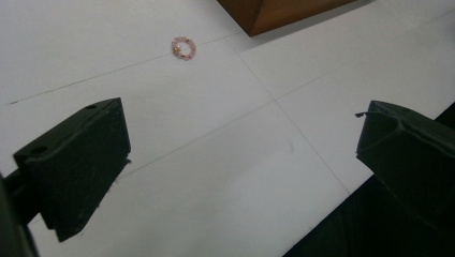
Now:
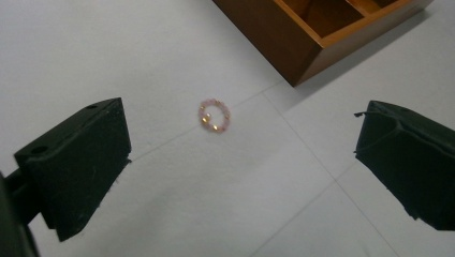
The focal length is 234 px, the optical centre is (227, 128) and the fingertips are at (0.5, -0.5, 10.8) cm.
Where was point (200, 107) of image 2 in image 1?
[173, 41]
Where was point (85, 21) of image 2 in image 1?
out of view
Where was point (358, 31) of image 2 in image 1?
out of view
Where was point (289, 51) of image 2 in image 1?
[244, 5]
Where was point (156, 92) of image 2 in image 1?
[139, 28]
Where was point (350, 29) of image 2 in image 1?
out of view
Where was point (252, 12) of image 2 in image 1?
out of view
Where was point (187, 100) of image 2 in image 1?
[163, 35]
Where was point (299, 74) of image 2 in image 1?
[253, 23]
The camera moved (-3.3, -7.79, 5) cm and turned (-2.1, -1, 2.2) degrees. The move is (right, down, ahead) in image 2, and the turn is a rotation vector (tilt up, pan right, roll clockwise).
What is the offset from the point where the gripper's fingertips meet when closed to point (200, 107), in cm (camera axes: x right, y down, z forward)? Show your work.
Same point in image 1: (173, 41)
Lens distortion: small
Corrected for the turn = (173, 41) rotated by (2.1, 1, -2.2) degrees = (173, 34)
Parallax in y = 34 − 107 = -73 px
Pixels from centre = 34 − 128 = -94 px
Depth = (focal length × move down − pixels from centre × move ahead) ÷ parallax = (234 × (-7.79) − (-94) × 5) ÷ (-73) = (-1822.86 − (-470)) ÷ (-73) = -1352.86 ÷ (-73) = 18.5 cm
Right of the camera = (x − centre x) × depth ÷ focal length = (200 − 227) × 18.5 ÷ 234 = -2.1 cm
Down from the camera = (y − centre y) × depth ÷ focal length = (107 − 128) × 18.5 ÷ 234 = -1.7 cm
Offset = (right, down, depth) − fingertips = (-2.1, -1.7, 18.5) − (0.5, -0.5, 10.8) = (-2.6, -1.2, 7.7) cm
Between the fingers? no
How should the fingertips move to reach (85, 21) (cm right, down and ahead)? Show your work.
Same point in image 1: out of view, so can't triangulate
Estimated depth ≈ 20.1 cm
Right of the camera ≈ -12.4 cm
Down from the camera ≈ -9.3 cm
Offset = (right, down, depth) − fingertips = (-12.4, -9.3, 20.1) − (0.5, -0.5, 10.8) = (-12.9, -8.8, 9.3) cm
Between the fingers? no
